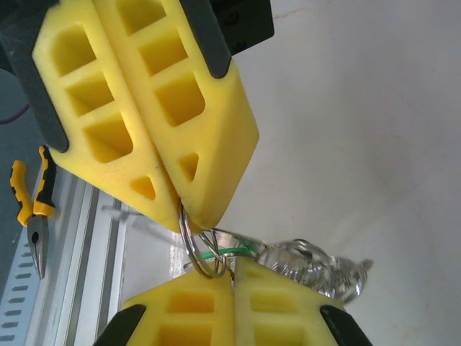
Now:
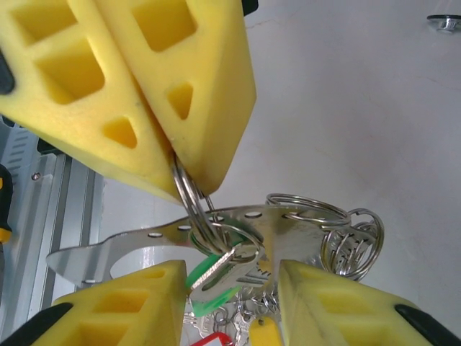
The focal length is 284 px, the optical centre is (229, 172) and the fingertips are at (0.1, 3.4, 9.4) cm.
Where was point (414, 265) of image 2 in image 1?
[425, 273]
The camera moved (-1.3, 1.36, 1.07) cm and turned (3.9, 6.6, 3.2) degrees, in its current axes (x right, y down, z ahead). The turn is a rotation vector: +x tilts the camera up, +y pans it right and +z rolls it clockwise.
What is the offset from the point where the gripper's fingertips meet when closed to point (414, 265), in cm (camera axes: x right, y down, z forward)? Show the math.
In image 1: (425, 273)
Lens distortion: small
Corrected for the turn = (425, 273) rotated by (-3.9, -6.6, -3.2) degrees = (390, 278)
Parallax in x = 390 - 414 = -24 px
Pixels from centre = 390 - 229 = 161 px
Depth = (focal length · move right - pixels from centre · move ahead) / parallax = (284 · (-1.3) - 161 · 1.07) / (-24) = (-369.2 - 172.27) / (-24) = -541.47 / (-24) = 22.6 cm
Right of the camera ≈ 15.0 cm
Down from the camera ≈ 7.4 cm
Offset = (right, down, depth) - fingertips = (15.0, 7.4, 22.6) - (0.1, 3.4, 9.4) = (14.9, 4.0, 13.2) cm
Between the fingers? no
